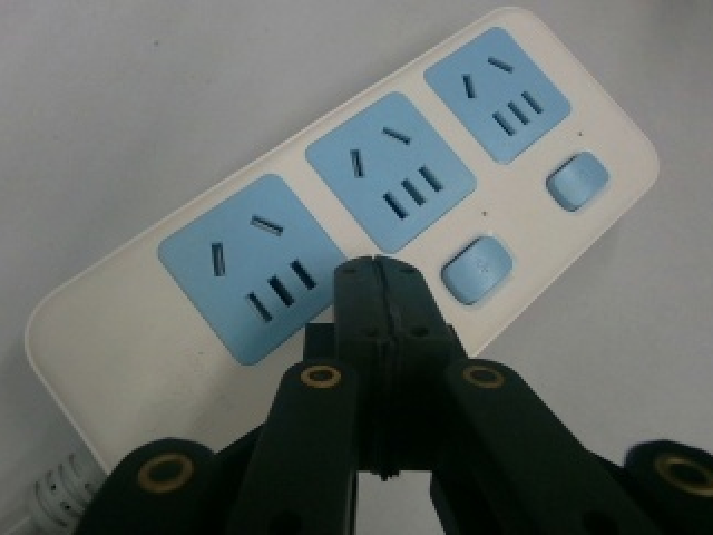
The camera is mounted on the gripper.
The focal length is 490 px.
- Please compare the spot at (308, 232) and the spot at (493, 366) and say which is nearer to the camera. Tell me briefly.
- Closer: the spot at (493, 366)
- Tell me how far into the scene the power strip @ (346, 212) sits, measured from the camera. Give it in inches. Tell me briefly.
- Looks like 4.7 inches.
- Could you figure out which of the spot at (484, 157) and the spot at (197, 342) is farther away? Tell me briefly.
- The spot at (484, 157), it's more distant.
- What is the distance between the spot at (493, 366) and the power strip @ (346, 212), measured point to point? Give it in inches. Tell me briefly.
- The distance is about 2.2 inches.
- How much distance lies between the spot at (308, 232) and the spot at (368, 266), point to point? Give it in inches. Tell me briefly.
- Around 0.7 inches, point to point.
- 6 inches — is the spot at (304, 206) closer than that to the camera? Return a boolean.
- true
